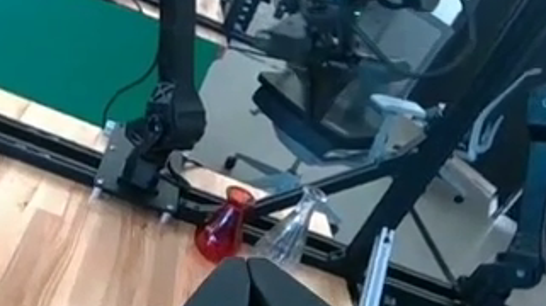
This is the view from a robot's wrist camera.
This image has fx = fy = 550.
> Tell me the distance between the camera and the surface at x=2, y=68. Use metres.
approx. 1.69 metres
> Is the surface at x=290, y=170 out past 1 metre from the camera? Write 1 for yes and 0 for no.
1
> Has the surface at x=102, y=240 got more than 0.5 metres of space between it and the camera? Write 1 for yes and 0 for no.
1
> Could you figure out which of the surface at x=65, y=29 and the surface at x=495, y=67 is farther away?
the surface at x=65, y=29
> Compute the depth of the surface at x=480, y=170 in camera coordinates. Use metres.
approx. 4.04 metres
> What's the distance from my viewpoint to the surface at x=296, y=119? Use metres.
approx. 2.47 metres
> Measure how far the surface at x=495, y=67 and the surface at x=65, y=29 are from each other. Use metres.
approx. 1.32 metres
